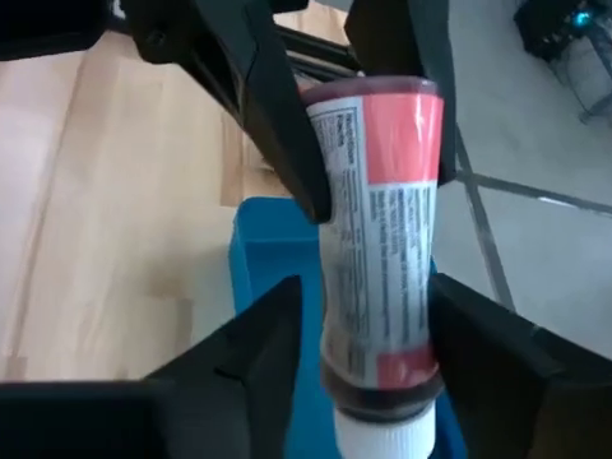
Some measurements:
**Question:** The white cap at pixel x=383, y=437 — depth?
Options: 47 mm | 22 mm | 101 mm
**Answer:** 101 mm

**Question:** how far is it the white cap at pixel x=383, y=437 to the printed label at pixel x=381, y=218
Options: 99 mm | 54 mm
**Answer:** 54 mm

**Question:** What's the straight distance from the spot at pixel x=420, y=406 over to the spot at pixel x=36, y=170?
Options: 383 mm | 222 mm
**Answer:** 383 mm

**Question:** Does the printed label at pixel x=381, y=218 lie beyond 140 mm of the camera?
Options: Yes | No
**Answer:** No

